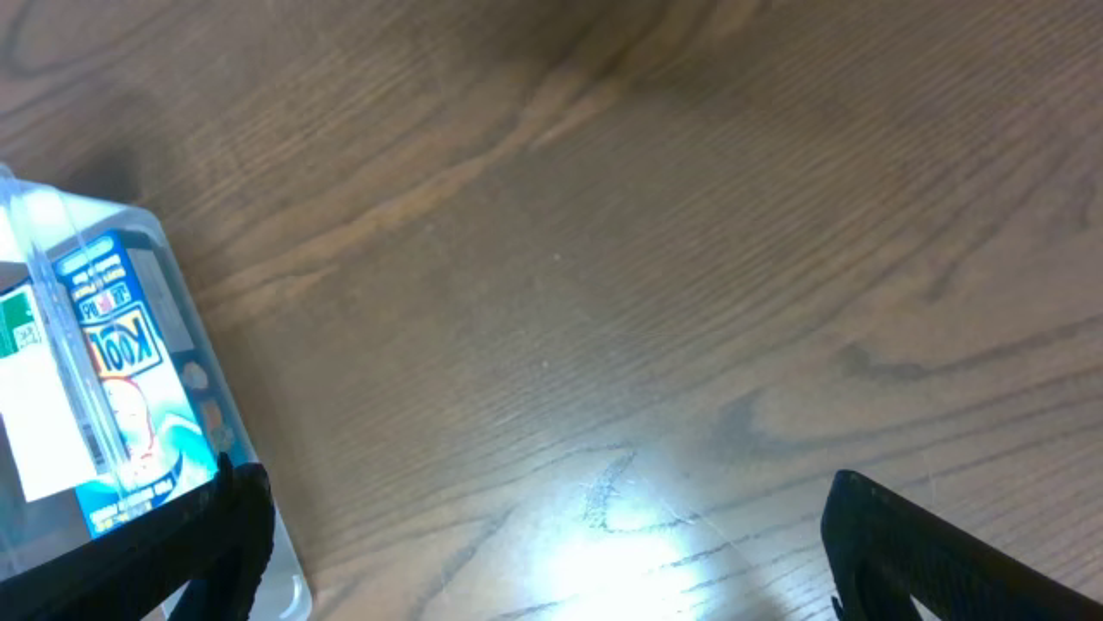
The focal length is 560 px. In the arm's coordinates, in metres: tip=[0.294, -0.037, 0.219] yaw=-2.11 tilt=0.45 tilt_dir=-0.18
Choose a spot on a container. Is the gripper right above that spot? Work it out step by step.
Container: at (121, 425)
Going straight down, the gripper lands at: (617, 366)
Gap right in the image ~ -0.299 m
Gap up in the image ~ -0.039 m
Image right, in the arm's axes = (cos(yaw), sin(yaw)) = (cos(-2.11), sin(-2.11)) = (-0.513, -0.858)
Image up, in the arm's axes = (-sin(yaw), cos(yaw)) = (0.858, -0.513)
Move = gap right * image right + gap up * image up = -0.299 * (-0.513, -0.858) + (-0.039) * (0.858, -0.513) = (0.120, 0.277) m
Goal = tip + move = (0.294, -0.037) + (0.120, 0.277) = (0.414, 0.240) m
Distance to move = sqrt(0.120**2 + 0.277**2) = 0.302 m
Lined up (within 0.02 m)? 0.302 >= 0.02, so no
